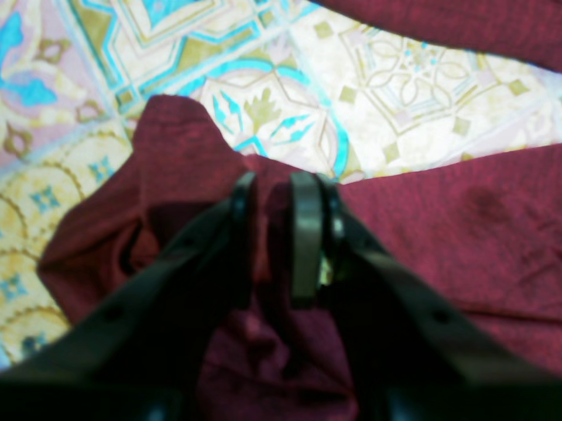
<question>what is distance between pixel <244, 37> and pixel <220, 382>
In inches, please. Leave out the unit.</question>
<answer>6.0</answer>
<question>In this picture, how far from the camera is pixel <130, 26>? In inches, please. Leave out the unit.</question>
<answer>6.0</answer>
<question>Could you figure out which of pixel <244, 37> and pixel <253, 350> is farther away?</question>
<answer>pixel <244, 37></answer>
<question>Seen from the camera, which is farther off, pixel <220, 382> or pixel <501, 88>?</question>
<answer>pixel <501, 88></answer>
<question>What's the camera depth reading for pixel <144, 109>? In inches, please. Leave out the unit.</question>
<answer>5.5</answer>
